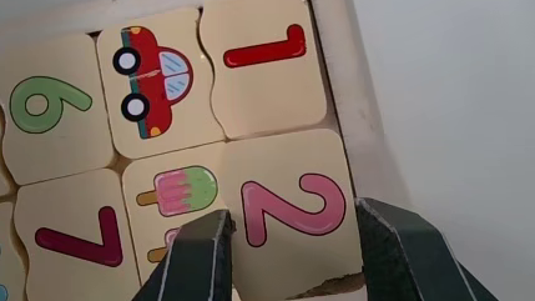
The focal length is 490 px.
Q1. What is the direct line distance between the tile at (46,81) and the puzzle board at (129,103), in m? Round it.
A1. They're about 0.02m apart.

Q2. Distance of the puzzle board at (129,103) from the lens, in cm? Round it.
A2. Its depth is about 12cm.

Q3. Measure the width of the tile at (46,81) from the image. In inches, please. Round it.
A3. Probably around 1in.

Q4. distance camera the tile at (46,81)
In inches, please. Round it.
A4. Around 5in.

